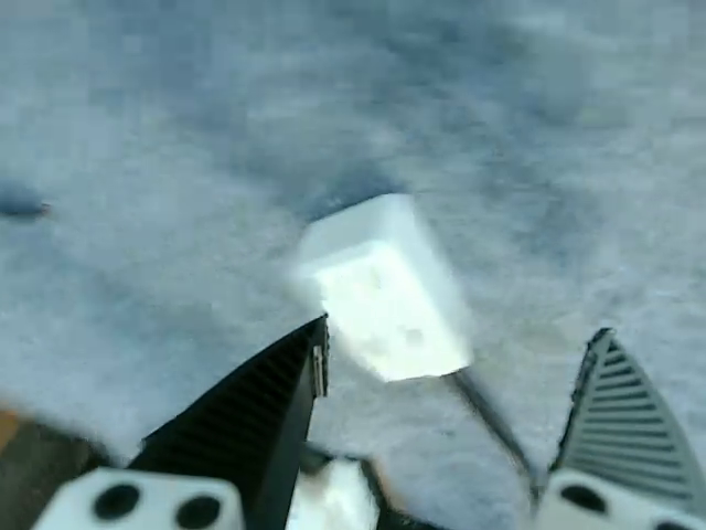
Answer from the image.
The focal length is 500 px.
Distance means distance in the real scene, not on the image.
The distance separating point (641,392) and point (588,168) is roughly 5.4 centimetres.
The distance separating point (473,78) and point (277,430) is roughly 8.9 centimetres.
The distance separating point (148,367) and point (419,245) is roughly 12.0 centimetres.
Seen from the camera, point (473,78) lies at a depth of 11.7 centimetres.
